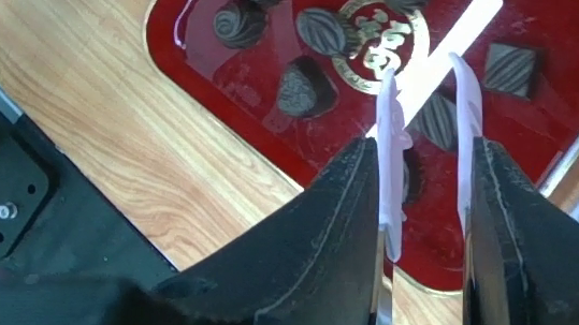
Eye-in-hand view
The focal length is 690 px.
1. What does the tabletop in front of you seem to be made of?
It seems to be made of light-coloured wood or a wood-look laminate.
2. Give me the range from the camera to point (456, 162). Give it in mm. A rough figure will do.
349 mm
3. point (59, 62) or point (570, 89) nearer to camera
point (570, 89)
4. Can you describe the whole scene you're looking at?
Your gripper, with dark jaws and pale fingertips, is over a glossy red tray with a gold-coloured emblem. Several dark, moulded pieces that look like chocolates sit on the tray, along with a long white strip. The tray is on a light wood-grain surface, and part of a black object shows at the left.
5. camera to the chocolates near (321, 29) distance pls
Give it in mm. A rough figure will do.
360 mm
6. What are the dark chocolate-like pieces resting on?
A shiny red tray.
